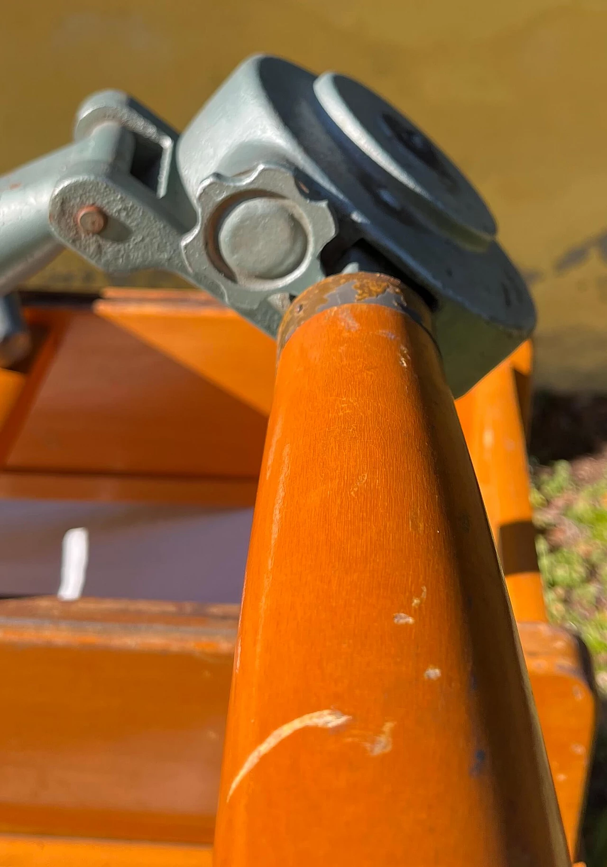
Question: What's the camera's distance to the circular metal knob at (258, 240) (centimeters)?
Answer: 34.0

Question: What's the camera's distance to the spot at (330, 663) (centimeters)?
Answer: 24.5

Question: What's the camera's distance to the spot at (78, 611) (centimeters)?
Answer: 38.9

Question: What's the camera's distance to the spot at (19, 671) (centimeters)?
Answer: 38.2

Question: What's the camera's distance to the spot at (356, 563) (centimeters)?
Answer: 25.4

